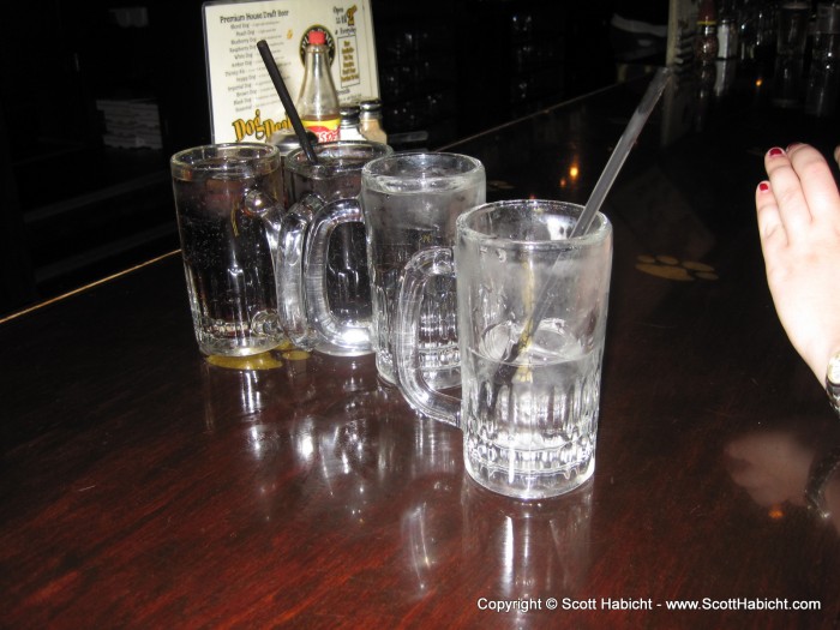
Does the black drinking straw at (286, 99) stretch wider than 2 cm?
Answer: No
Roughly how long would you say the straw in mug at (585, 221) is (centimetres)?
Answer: 20.0 cm.
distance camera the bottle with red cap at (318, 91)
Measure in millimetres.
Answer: Around 1121 mm.
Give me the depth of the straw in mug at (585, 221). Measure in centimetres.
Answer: I'd say 69.8 cm.
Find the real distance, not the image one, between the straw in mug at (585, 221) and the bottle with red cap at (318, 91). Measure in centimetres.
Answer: They're about 47.9 cm apart.
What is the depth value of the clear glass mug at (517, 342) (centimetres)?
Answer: It's roughly 70.5 cm from the lens.
